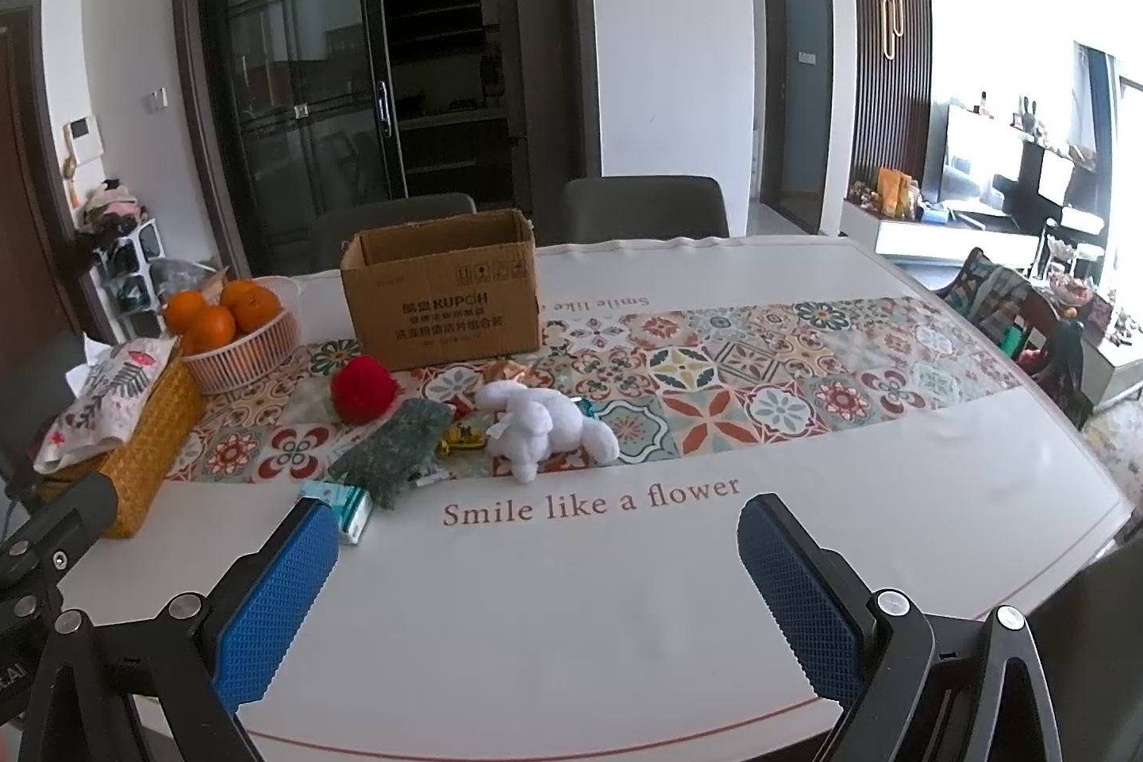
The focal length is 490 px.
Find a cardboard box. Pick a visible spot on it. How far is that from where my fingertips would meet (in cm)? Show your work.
Where the fingertips would meet: pixel (540, 494), depth: about 12.9 cm
Cardboard box: pixel (443, 290), depth: about 56.9 cm
Ahead = object depth - fingertip depth = 56.9 - 12.9 = 44.0 cm
Right of the fingertips: about -11.2 cm
Down from the fingertips: about -11.7 cm
Distance = sqrt(ahead^2 + right^2 + down^2) = sqrt(44.0^2 + (-11.2)^2 + (-11.7)^2) = 46.9 cm
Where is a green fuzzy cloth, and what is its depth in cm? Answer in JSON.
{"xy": [381, 463], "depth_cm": 43.4}
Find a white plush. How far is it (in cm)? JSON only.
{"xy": [544, 423], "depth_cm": 44.0}
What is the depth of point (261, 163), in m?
1.648
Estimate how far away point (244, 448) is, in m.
0.512
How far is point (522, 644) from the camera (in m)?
0.318
